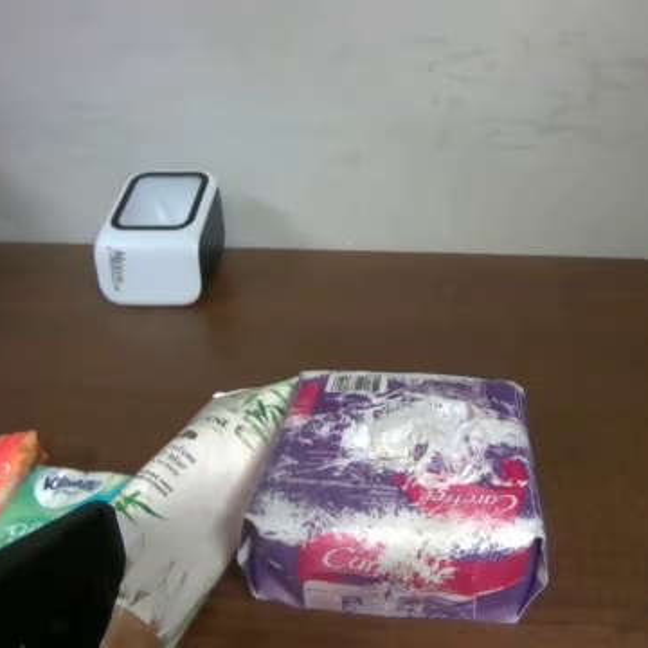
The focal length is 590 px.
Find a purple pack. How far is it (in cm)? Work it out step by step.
Pixel: (391, 528)
Edge pixels: (257, 488), (538, 502)
Span in the image = √((538 − 257)² + (502 − 488)²) = 281 px
True span ≈ 12.1 cm
Distance from the camera = focal length × true span / span in the image = 590 × 12.1 / 281 = 25.4 cm
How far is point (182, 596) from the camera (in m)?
0.242
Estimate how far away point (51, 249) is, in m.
0.631
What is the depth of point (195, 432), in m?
0.311
